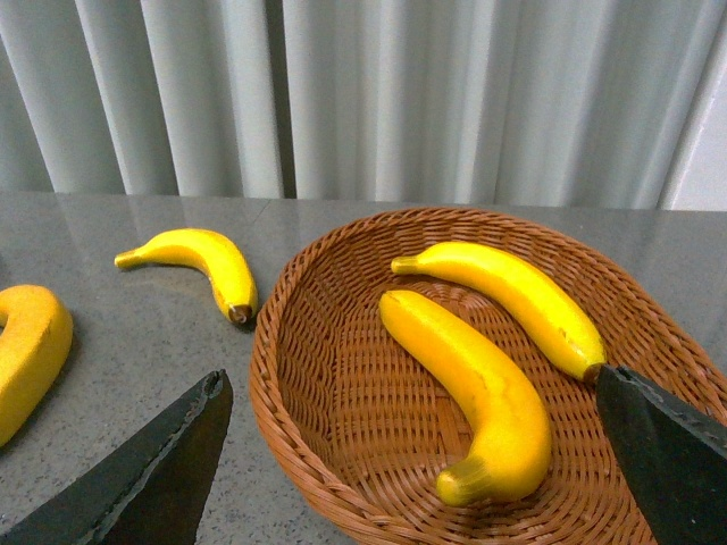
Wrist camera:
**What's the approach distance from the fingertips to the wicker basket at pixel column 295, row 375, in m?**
approximately 0.13 m

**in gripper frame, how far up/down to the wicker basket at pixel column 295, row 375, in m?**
0.11 m down

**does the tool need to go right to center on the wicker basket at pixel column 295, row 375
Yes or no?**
no

